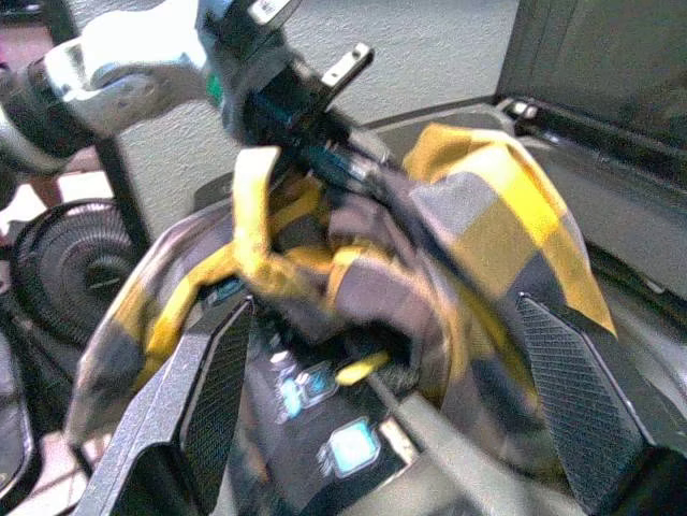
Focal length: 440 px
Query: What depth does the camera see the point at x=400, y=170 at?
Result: 24.3cm
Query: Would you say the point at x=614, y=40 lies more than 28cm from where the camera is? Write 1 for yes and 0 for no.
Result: 1
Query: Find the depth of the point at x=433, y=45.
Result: 60.4cm
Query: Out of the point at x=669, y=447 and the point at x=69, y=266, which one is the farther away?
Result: the point at x=69, y=266
